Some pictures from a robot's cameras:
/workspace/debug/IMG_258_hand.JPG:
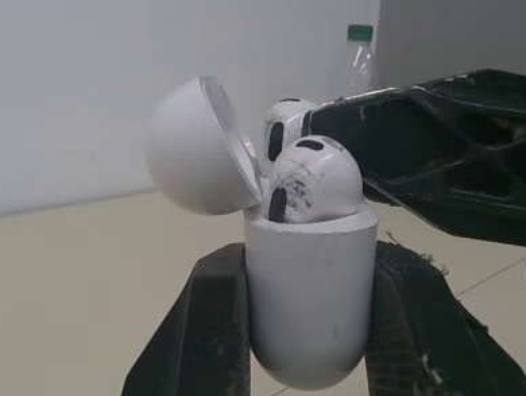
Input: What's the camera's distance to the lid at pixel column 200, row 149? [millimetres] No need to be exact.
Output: 77 millimetres.
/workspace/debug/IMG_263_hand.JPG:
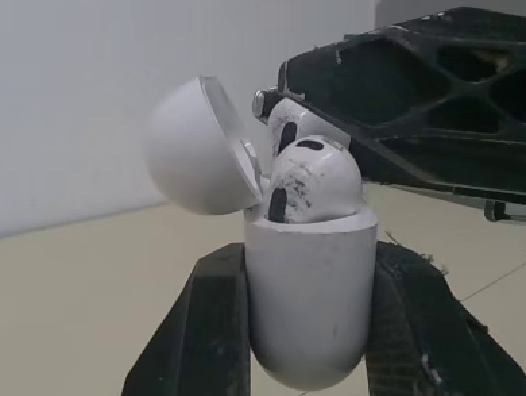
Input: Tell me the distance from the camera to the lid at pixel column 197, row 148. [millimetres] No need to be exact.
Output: 76 millimetres.
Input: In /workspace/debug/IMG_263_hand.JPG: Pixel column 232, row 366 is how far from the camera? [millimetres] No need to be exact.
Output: 63 millimetres.
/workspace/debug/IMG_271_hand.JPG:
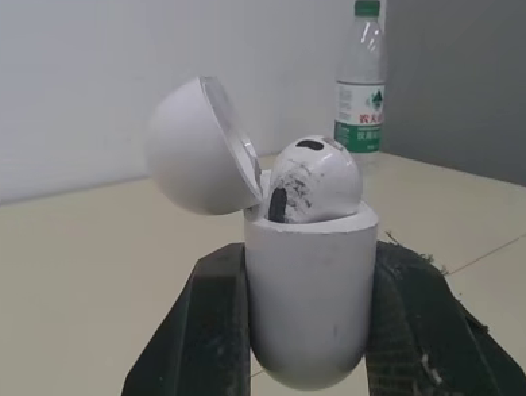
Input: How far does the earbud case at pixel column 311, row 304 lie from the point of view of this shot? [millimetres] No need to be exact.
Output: 77 millimetres.
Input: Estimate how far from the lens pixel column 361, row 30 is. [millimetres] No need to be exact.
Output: 688 millimetres.
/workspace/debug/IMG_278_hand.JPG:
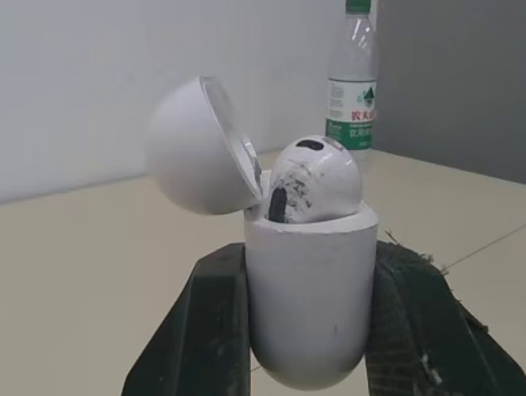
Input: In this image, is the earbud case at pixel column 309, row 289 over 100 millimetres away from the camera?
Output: No.
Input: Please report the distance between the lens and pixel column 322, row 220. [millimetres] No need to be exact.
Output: 78 millimetres.
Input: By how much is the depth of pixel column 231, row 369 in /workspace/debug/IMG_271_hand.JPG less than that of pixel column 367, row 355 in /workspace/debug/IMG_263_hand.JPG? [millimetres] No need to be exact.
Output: 21 millimetres.
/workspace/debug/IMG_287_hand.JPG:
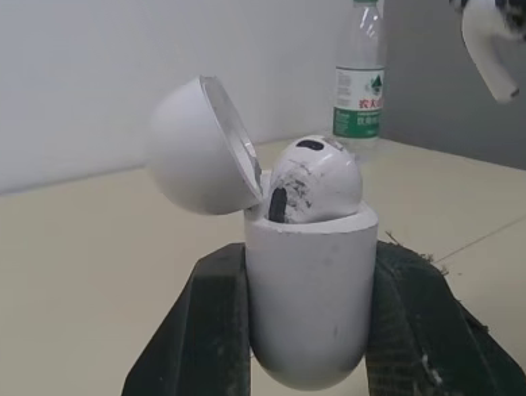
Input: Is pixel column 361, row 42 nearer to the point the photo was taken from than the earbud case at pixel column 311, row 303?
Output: No.
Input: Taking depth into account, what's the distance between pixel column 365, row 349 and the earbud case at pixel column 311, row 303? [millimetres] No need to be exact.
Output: 15 millimetres.
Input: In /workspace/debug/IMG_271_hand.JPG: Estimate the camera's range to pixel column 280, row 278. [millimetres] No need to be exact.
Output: 78 millimetres.
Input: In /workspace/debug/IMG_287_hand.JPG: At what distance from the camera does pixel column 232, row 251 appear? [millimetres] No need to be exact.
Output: 85 millimetres.
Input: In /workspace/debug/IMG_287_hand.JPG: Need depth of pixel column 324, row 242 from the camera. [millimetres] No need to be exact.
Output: 75 millimetres.
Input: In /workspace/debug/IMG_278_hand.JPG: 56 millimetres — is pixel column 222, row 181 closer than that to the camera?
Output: No.
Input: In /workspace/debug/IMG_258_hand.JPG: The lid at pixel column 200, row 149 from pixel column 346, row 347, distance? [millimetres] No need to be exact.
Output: 37 millimetres.
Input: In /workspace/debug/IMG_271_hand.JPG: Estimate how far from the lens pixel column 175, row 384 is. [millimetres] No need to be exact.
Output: 62 millimetres.
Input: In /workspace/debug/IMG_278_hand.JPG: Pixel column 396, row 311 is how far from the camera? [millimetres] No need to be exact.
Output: 73 millimetres.
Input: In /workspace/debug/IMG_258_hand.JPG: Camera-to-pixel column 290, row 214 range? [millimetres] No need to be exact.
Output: 78 millimetres.
